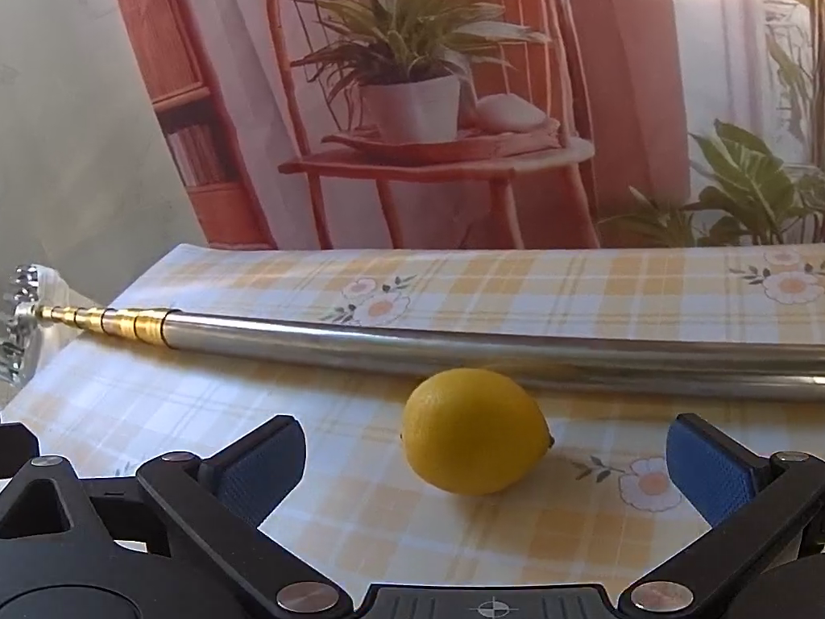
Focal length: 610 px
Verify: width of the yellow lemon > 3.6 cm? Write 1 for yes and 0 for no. 1
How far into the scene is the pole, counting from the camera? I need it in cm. 27.2
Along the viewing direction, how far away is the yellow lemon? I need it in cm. 24.0
